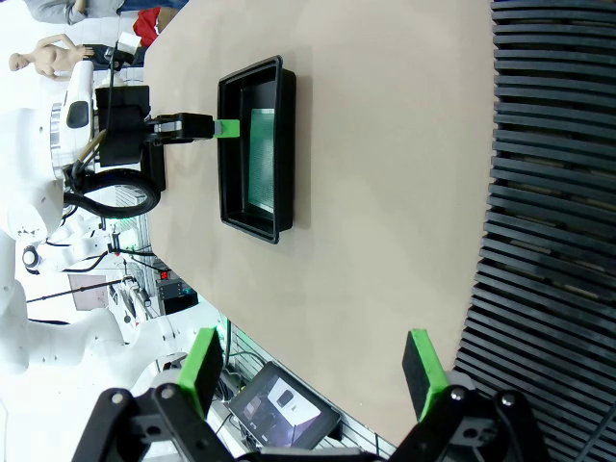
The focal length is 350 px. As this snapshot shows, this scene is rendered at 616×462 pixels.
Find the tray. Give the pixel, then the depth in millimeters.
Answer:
[232,144], 414 millimeters

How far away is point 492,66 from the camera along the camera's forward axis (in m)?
0.181

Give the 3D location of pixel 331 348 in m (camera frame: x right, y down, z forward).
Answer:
(0.025, 0.117, 0.359)

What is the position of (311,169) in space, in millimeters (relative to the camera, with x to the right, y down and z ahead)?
(3, -70, 337)

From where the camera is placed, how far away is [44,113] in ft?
0.852

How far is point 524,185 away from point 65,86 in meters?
3.648

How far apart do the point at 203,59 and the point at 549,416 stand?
62.6 cm

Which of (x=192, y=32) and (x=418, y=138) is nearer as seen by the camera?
(x=418, y=138)

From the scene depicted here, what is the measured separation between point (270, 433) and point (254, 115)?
0.580 metres

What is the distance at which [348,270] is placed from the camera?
12.63 inches

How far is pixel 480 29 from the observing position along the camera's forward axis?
0.178 metres

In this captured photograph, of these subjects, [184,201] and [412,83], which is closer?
[412,83]

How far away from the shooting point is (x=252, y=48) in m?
0.387

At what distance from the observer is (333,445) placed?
2.062 ft

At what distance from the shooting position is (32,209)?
0.268 metres

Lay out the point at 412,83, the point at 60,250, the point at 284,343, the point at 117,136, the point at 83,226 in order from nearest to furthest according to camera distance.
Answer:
the point at 412,83 → the point at 117,136 → the point at 284,343 → the point at 60,250 → the point at 83,226

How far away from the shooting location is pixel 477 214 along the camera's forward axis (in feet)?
0.695

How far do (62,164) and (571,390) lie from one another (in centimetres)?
46.0
